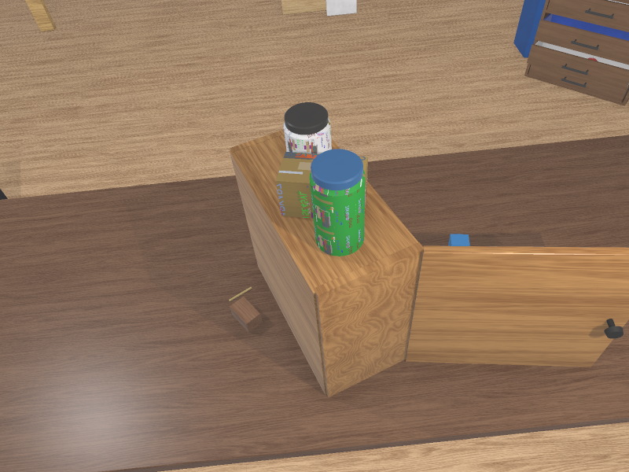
Quick check: how far is the jar at (307, 128) from the block at (246, 314), in inches? Round it. Reply in plain English.
=> Straight line: 18 in.
What is the direct line distance between point (476, 82) and point (246, 192), in inches? Round it. Reply in plain English.
=> 86 in or so.
How far do you reckon point (235, 296) is from point (354, 466), in inches? Round it. Reply in plain English.
=> It comes to 27 in.
